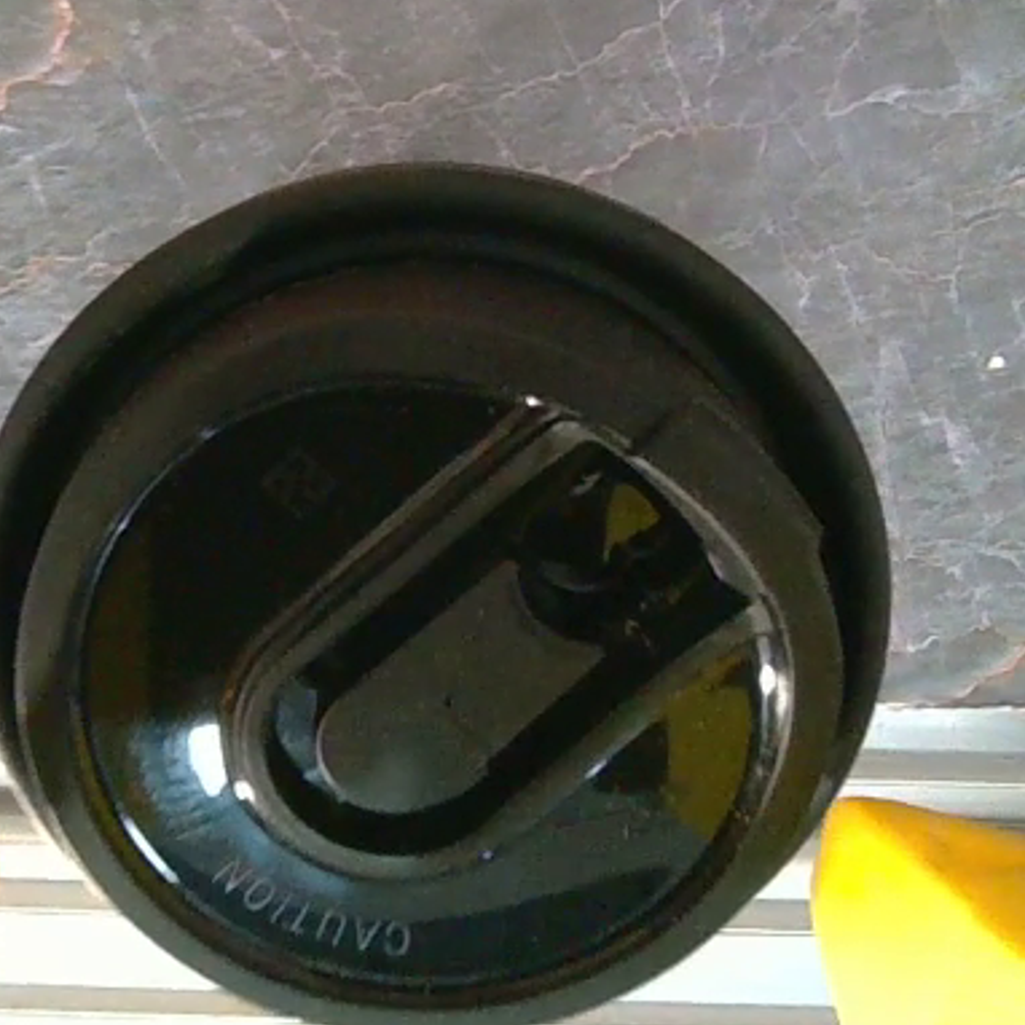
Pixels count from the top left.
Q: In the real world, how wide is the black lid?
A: 0.079 m.
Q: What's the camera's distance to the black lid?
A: 0.082 m.
